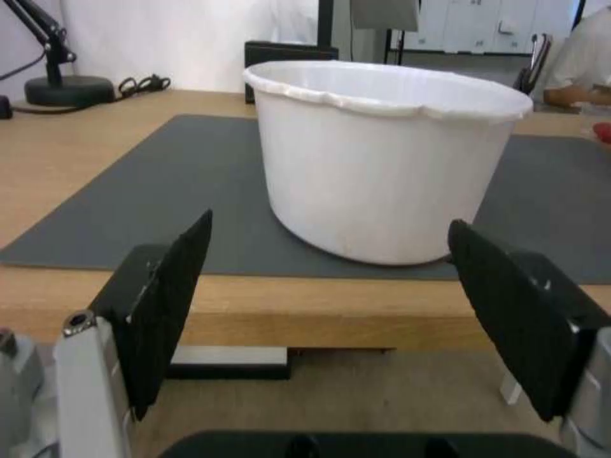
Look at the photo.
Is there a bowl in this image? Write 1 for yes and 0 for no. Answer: 1
